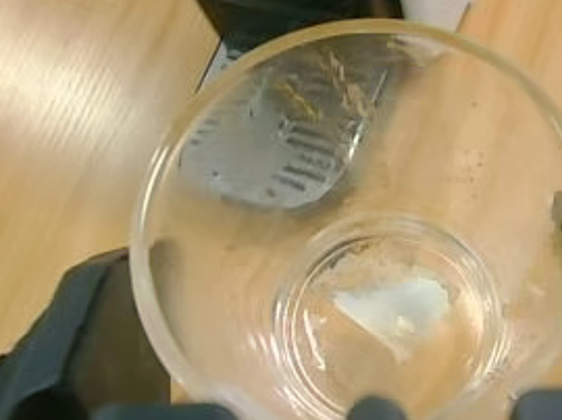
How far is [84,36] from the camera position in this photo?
0.365 meters

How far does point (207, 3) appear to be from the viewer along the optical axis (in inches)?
10.72

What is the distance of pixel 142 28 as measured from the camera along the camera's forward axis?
35.5 centimetres

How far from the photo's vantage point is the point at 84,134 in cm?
33.8

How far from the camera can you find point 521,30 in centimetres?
28.3

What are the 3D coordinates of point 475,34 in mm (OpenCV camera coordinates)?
(91, -83, 290)

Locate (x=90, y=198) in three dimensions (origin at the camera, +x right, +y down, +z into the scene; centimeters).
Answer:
(-9.2, -0.5, 32.1)

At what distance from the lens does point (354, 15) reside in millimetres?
240

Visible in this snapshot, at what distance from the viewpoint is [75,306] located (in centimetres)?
9.8

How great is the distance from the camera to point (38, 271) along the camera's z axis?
313mm

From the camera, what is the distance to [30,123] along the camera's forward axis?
35.2cm

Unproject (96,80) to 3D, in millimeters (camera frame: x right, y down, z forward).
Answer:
(-95, -67, 350)
